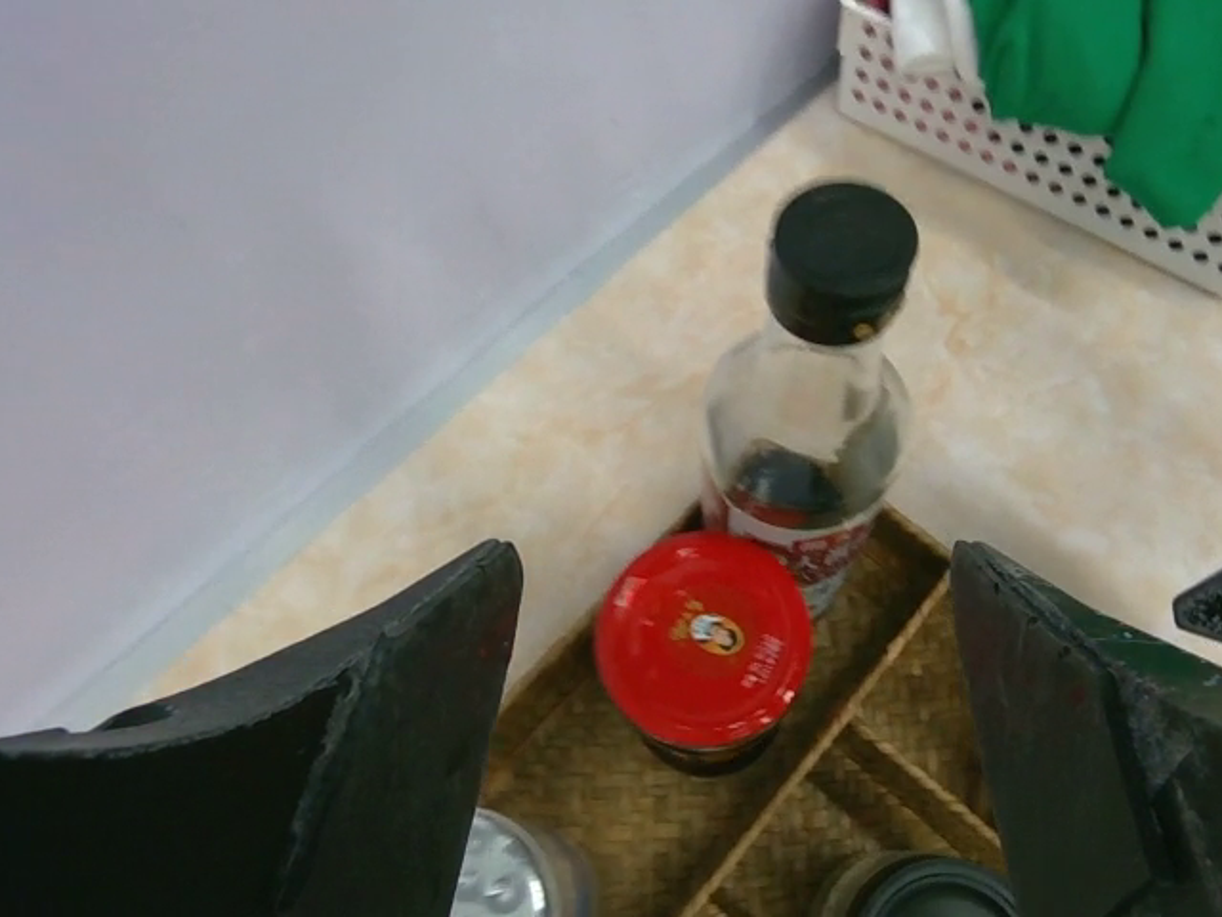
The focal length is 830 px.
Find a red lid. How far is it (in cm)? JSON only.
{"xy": [703, 629], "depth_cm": 25.1}
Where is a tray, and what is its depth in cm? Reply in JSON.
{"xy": [844, 816], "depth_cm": 35.8}
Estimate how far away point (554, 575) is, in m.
0.401
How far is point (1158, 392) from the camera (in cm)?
45.5
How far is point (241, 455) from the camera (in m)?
0.383
